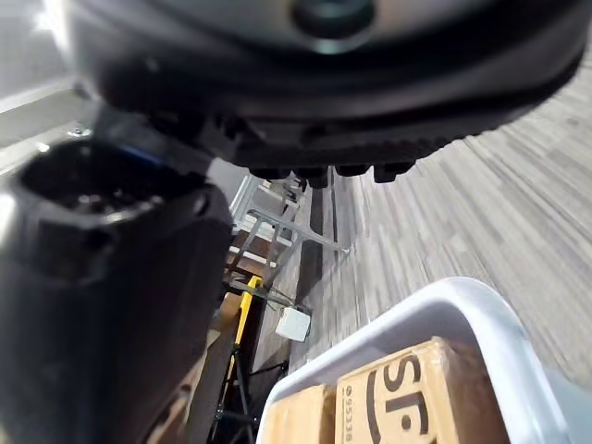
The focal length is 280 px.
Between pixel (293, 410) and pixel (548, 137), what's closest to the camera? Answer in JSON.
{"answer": "pixel (293, 410)"}
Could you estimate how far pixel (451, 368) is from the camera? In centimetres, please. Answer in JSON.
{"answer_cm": 17.2}
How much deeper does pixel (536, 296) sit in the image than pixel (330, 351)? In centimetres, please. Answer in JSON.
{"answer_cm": 41.4}
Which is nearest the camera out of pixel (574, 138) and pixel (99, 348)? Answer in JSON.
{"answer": "pixel (99, 348)"}
